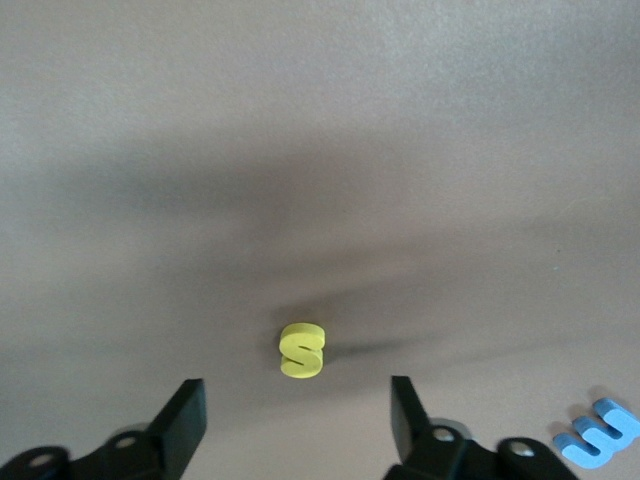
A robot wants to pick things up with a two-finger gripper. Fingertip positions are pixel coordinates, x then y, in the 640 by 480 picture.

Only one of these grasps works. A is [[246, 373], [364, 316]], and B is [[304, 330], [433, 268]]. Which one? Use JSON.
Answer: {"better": "A", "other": "finger_hits_object"}

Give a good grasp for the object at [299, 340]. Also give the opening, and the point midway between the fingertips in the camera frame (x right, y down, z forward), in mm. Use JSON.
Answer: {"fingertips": [[258, 343], [347, 346]], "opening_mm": 40, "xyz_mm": [-9, 45, 175]}

